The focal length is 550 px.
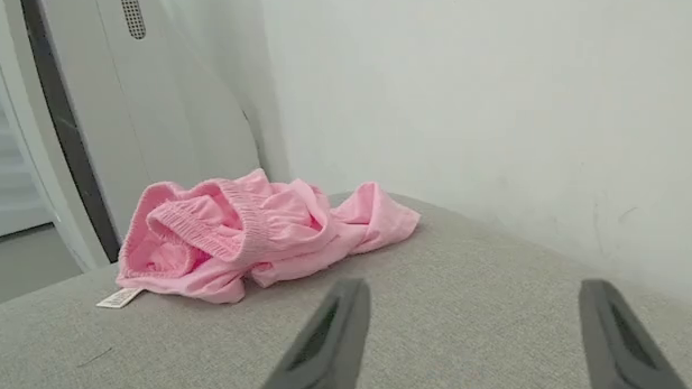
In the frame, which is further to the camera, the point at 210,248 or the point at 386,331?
the point at 210,248

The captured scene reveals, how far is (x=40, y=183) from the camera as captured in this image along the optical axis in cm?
124.7

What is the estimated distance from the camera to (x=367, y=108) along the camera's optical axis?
93.4 centimetres

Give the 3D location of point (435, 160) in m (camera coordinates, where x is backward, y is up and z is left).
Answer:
(-0.821, 0.051, -0.132)

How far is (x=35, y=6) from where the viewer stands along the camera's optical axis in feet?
3.240

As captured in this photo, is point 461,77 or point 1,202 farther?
point 1,202

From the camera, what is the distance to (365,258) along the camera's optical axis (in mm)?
483

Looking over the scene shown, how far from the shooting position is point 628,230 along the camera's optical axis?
56.3 cm

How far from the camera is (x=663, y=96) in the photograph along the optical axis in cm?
49.9

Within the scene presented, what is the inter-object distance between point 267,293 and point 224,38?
98.2 cm

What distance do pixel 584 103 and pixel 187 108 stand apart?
788 millimetres

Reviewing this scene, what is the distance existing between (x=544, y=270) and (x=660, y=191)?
18.9cm

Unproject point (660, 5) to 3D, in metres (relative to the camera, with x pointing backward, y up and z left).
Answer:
(-0.486, 0.180, -0.288)

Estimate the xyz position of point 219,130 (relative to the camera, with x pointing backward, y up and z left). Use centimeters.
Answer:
(-121.4, 12.3, 24.1)

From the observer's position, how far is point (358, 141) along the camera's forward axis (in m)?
0.987

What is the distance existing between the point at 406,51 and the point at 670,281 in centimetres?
48.3

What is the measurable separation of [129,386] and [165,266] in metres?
0.154

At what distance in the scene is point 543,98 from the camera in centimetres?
62.7

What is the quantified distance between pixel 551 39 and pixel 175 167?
2.486 ft

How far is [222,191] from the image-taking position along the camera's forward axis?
46.3 cm

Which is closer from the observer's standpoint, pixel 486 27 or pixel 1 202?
pixel 486 27

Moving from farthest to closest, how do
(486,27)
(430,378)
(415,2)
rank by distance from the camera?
(415,2), (486,27), (430,378)

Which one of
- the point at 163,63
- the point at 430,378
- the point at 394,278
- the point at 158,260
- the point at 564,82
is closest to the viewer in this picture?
the point at 430,378
